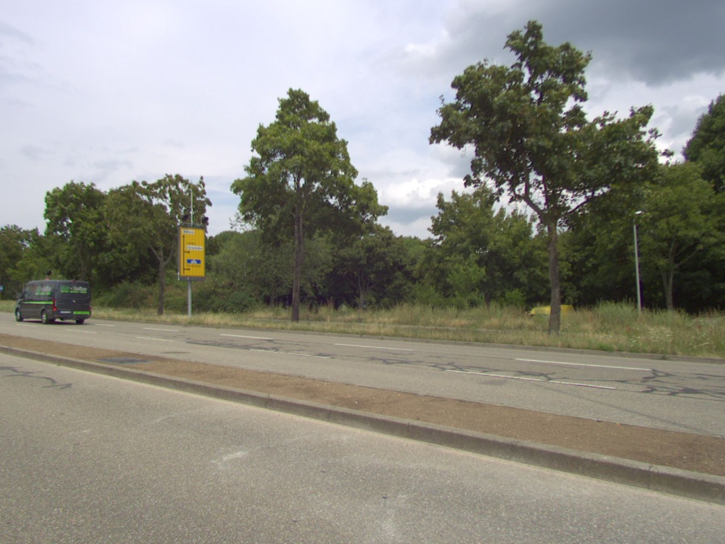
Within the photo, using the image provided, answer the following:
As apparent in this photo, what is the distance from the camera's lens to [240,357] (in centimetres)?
1312

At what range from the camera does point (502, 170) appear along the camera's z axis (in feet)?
58.9

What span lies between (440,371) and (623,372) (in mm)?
4106

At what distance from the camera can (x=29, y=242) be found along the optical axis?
244 ft

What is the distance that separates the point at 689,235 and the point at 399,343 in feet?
62.8

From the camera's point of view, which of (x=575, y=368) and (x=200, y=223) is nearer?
(x=575, y=368)

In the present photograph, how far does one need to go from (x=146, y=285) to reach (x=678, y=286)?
149ft

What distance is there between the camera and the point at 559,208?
18722 mm

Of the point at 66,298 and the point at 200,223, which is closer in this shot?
the point at 66,298

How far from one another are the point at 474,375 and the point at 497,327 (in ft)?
47.1

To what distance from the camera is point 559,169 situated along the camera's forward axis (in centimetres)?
1568

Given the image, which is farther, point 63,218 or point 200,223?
point 63,218

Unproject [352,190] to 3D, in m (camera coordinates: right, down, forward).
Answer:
(-0.54, -3.75, 24.52)

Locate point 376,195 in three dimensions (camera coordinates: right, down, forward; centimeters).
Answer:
(65, -374, 2637)

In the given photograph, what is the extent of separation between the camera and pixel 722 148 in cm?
3561

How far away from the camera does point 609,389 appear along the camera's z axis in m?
9.21

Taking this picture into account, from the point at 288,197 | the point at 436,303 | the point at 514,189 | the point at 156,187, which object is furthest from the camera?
the point at 436,303

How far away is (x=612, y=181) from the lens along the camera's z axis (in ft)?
52.8

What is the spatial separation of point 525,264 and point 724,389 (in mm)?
31285

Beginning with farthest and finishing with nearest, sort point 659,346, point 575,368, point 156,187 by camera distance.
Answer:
1. point 156,187
2. point 659,346
3. point 575,368

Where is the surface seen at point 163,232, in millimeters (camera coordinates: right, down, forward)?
(-12105, -2328, 30552)

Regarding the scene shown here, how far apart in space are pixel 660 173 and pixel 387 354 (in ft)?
31.5

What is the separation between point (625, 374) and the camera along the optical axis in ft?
37.6
